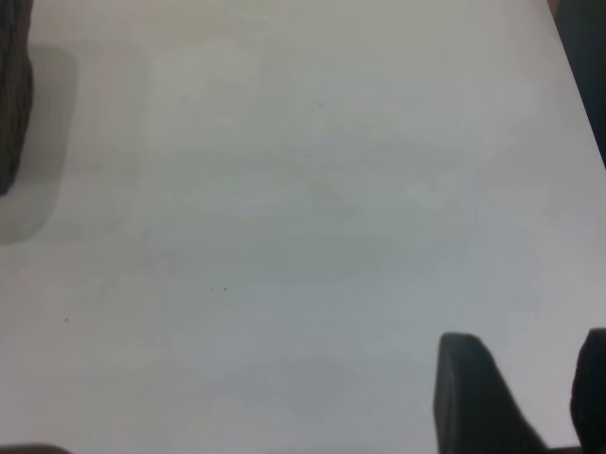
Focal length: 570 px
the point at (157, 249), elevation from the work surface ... 0.0 cm
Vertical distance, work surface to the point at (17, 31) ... 9.7 cm
